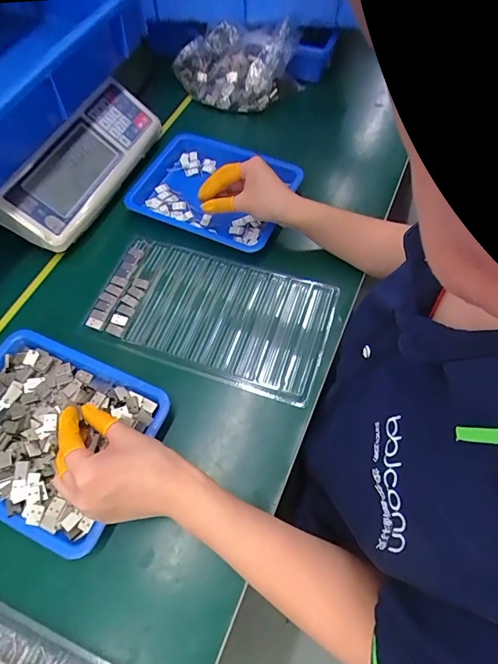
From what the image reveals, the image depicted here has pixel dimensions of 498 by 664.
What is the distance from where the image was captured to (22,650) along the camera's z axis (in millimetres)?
330

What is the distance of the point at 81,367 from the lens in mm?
449

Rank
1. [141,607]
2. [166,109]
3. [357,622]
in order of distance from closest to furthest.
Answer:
1. [357,622]
2. [141,607]
3. [166,109]

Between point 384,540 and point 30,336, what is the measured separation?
42.3 cm

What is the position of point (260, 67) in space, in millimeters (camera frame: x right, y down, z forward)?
(18, -426, 624)

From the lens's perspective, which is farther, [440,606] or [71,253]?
[71,253]

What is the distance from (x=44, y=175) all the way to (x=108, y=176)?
8.3cm

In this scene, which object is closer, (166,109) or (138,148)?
(138,148)

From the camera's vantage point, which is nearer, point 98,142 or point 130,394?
point 130,394

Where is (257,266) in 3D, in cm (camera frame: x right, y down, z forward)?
(1.2, -8.8, 51.8)

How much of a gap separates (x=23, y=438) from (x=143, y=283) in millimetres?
226

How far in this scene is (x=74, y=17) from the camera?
0.421 m

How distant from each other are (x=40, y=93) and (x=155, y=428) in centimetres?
38.3

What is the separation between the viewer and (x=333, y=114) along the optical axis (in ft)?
2.451

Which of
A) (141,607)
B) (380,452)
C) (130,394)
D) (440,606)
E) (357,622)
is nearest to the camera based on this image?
(440,606)

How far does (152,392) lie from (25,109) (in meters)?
0.335

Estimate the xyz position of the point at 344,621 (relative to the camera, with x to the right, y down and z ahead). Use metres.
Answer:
(0.075, 0.228, 0.306)

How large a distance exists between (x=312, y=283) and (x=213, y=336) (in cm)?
14.4

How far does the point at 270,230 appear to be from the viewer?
521mm

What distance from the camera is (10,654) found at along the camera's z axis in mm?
329

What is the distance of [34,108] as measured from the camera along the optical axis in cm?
43.0

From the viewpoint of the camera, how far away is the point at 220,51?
2.069 feet

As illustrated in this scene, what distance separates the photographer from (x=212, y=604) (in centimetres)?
35.5
